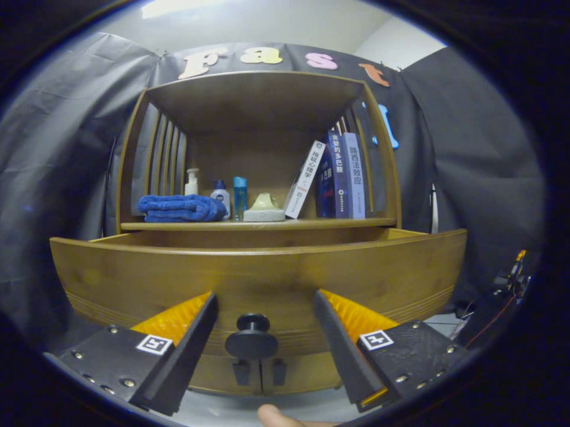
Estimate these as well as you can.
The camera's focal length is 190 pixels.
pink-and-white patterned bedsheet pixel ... no pink-and-white patterned bedsheet in this image
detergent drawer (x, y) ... not in view
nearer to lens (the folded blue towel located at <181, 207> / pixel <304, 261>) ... pixel <304, 261>
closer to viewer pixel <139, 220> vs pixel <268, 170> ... pixel <139, 220>
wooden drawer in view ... yes
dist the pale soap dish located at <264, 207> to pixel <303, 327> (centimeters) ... 24.0
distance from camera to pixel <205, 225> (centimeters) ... 29.9
